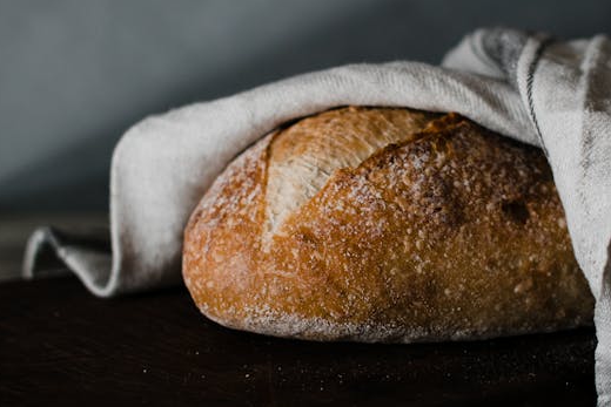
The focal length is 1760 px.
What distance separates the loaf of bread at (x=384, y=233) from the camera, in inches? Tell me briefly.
The distance between the lens and the loaf of bread at (x=384, y=233) is 32.4 inches.

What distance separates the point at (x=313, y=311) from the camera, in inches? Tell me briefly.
The distance between the lens and the point at (x=313, y=311) is 32.6 inches.

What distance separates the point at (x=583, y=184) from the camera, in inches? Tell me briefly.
The distance between the lens and the point at (x=583, y=184) is 30.6 inches.

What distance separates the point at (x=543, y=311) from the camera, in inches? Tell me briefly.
The distance between the lens and the point at (x=543, y=311) is 32.9 inches.

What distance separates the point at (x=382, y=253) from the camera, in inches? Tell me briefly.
The distance between the lens and the point at (x=382, y=253) is 32.4 inches.

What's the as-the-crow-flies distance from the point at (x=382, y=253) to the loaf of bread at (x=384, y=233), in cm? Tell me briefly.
distance from the point at (x=382, y=253) to the loaf of bread at (x=384, y=233) is roughly 1.0 centimetres

